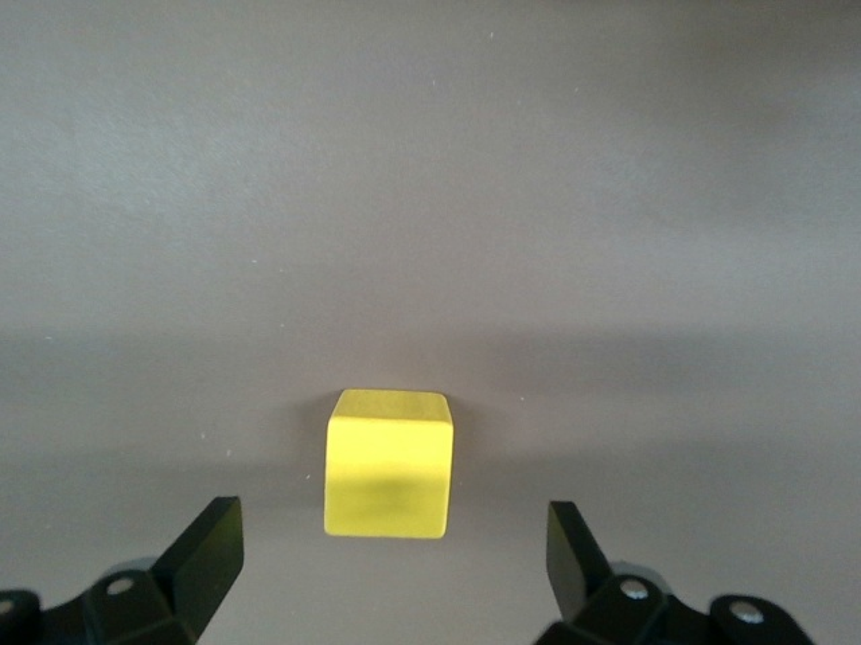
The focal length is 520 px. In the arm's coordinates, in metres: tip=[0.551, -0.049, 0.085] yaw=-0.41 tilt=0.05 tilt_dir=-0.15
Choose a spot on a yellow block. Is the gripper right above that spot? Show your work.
Yellow block: at (386, 465)
Going straight down, the gripper lands at: (400, 463)
Gap right in the picture ≈ -0.005 m
Gap up in the picture ≈ 0.000 m
Picture right, in the arm's axes = (cos(yaw), sin(yaw)) = (cos(-0.41), sin(-0.41)) = (0.917, -0.399)
Picture up, in the arm's axes = (-sin(yaw), cos(yaw)) = (0.399, 0.917)
Move = gap right × picture right + gap up × picture up = -0.005 × (0.917, -0.399) + 0.000 × (0.399, 0.917) = (-0.005, 0.002) m
Goal = tip + move = (0.551, -0.049) + (-0.005, 0.002) = (0.546, -0.047) m
Distance to move = √((-0.005)² + 0.002²) = 0.005 m
Lined up (within 0.02 m)? 0.005 < 0.02, so yes
